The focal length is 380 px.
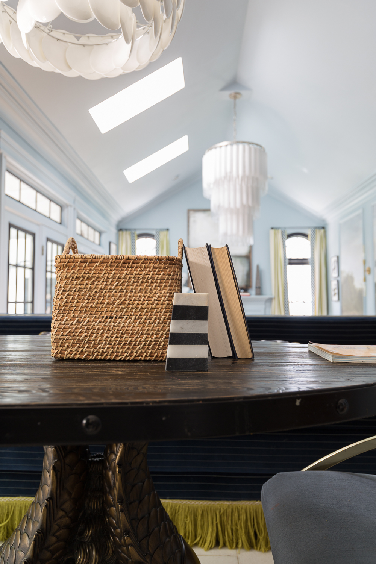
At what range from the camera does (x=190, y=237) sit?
7.70 meters

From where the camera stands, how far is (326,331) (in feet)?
5.74

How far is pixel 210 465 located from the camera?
1279 millimetres

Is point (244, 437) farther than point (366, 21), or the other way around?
point (366, 21)

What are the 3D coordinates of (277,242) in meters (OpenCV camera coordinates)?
(1.79, -0.78, 7.62)

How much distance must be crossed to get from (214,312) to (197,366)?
0.18 m

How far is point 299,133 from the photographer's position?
5.18 meters

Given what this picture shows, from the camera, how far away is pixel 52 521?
2.33ft

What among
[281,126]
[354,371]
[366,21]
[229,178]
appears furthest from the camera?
[281,126]

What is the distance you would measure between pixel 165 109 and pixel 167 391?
4720 mm

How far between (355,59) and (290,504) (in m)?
4.05

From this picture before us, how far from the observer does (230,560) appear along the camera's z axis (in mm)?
1185

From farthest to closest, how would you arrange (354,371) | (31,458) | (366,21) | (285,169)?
(285,169), (366,21), (31,458), (354,371)

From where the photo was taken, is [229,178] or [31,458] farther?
[229,178]

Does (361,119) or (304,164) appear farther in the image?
(304,164)

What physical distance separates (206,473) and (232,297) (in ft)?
2.62

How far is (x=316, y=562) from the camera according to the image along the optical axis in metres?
0.52

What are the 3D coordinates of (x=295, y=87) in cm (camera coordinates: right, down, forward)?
(124, -224, 440)

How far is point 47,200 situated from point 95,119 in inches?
42.7

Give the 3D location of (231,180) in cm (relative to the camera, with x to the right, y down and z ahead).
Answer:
(47, -109, 409)

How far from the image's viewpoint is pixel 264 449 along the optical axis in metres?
1.28

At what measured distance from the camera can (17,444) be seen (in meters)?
0.40

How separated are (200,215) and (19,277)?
4.55 m
